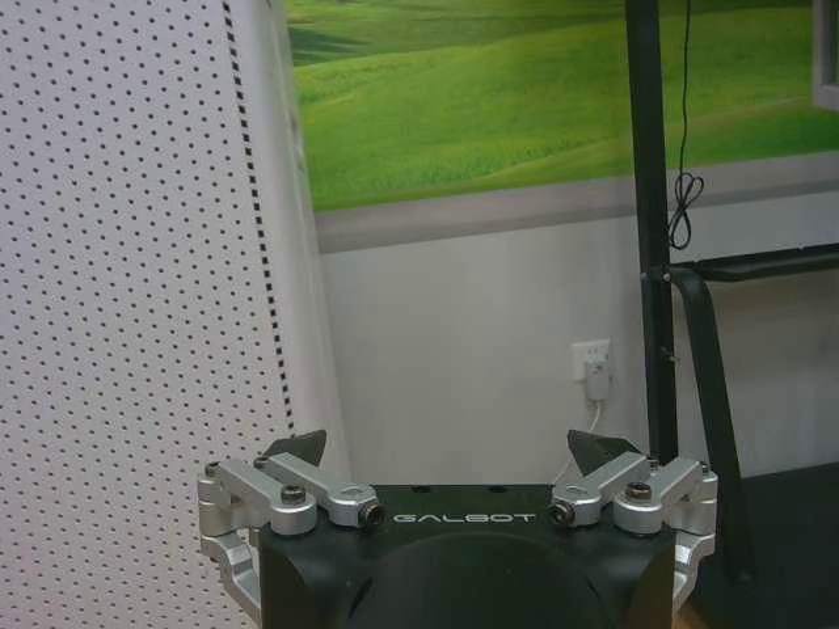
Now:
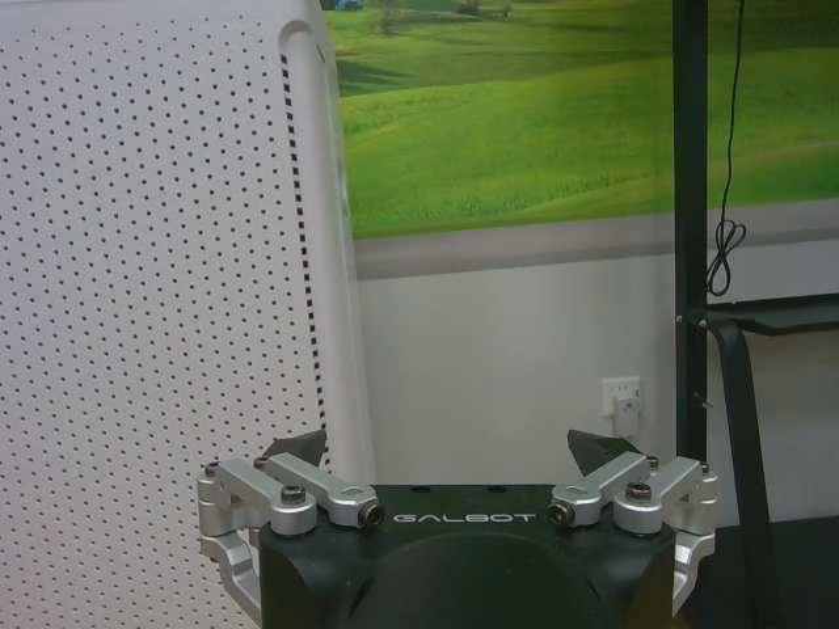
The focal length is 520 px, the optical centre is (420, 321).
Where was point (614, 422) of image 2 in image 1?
[586, 386]
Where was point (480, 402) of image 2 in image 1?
[452, 373]
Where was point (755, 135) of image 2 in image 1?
[709, 95]
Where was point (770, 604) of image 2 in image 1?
[742, 548]
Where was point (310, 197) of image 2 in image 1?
[259, 137]
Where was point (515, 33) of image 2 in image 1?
out of view
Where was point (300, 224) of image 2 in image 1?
[251, 167]
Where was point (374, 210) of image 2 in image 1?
[335, 181]
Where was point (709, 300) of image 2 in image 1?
[672, 256]
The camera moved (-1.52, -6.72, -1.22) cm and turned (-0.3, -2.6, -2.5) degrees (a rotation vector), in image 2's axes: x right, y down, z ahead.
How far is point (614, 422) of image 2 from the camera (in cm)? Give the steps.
Same point in image 1: (586, 386)
Lens distortion: small
Corrected for the turn = (586, 386) rotated by (0.3, 2.6, 2.5) degrees = (609, 392)
Shift in y = 392 − 422 = -30 px
Pixels from centre = 392 − 321 = 71 px
Depth = (focal length × move down − pixels from centre × move ahead) ÷ shift = (520 × (-6.72) − 71 × (-1.22)) ÷ (-30) = (-3494.4 − (-86.62)) ÷ (-30) = -3407.78 ÷ (-30) = 113.6 cm
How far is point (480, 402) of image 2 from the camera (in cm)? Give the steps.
Same point in image 1: (452, 373)
Lens distortion: small
Corrected for the turn = (452, 373) rotated by (0.3, 2.6, 2.5) degrees = (473, 372)
Shift in y = 372 − 402 = -30 px
Pixels from centre = 372 − 321 = 51 px
Depth = (focal length × move down − pixels from centre × move ahead) ÷ shift = (520 × (-6.72) − 51 × (-1.22)) ÷ (-30) = (-3494.4 − (-62.22)) ÷ (-30) = -3432.18 ÷ (-30) = 114.4 cm
